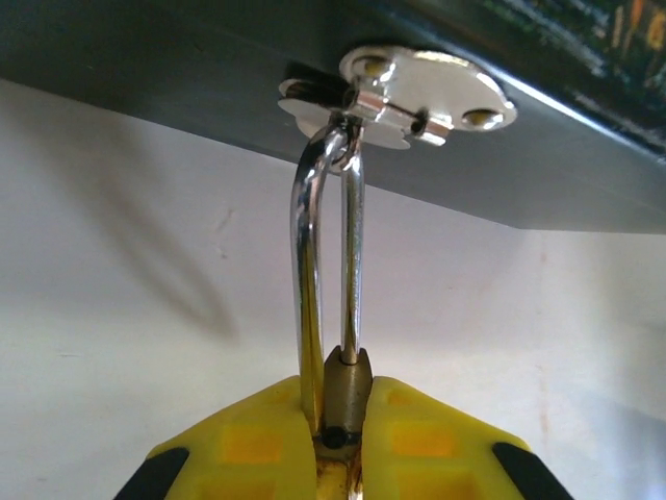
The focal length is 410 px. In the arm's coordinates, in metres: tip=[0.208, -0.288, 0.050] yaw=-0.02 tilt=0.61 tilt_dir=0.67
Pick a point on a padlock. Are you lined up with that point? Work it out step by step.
Padlock: pixel (347, 394)
Spot straight below the gripper: (283, 355)
Offset right in the image ≈ -0.004 m
Offset up in the image ≈ 0.007 m, after correcting for the viewing angle (in raw pixels, the point is below the landing spot)
Image right, in the arm's axes = (cos(yaw), sin(yaw)) = (cos(-0.02), sin(-0.02)) = (1.000, -0.020)
Image up, in the arm's axes = (-sin(yaw), cos(yaw)) = (0.020, 1.000)
Move = offset right × image right + offset up × image up = -0.004 × (1.000, -0.020) + 0.007 × (0.020, 1.000) = (-0.004, 0.007) m
Goal = tip + move = (0.208, -0.288) + (-0.004, 0.007) = (0.204, -0.281) m
Distance to move = √((-0.004)² + 0.007²) = 0.008 m
Lined up (within 0.02 m)? 0.008 < 0.02, so yes
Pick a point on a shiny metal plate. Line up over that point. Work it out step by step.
Shiny metal plate: pixel (437, 89)
Spot straight below the gripper: (283, 355)
Offset right in the image ≈ -0.006 m, after correcting for the viewing angle (in raw pixels, the point is right of the landing spot)
Offset up in the image ≈ 0.057 m
Image right, in the arm's axes = (cos(yaw), sin(yaw)) = (cos(-0.02), sin(-0.02)) = (1.000, -0.020)
Image up, in the arm's axes = (-sin(yaw), cos(yaw)) = (0.020, 1.000)
Move = offset right × image right + offset up × image up = -0.006 × (1.000, -0.020) + 0.057 × (0.020, 1.000) = (-0.005, 0.057) m
Goal = tip + move = (0.208, -0.288) + (-0.005, 0.057) = (0.203, -0.231) m
Distance to move = √((-0.005)² + 0.057²) = 0.057 m
Lined up before the move (within 0.02 m)? 0.057 ≥ 0.02, so no
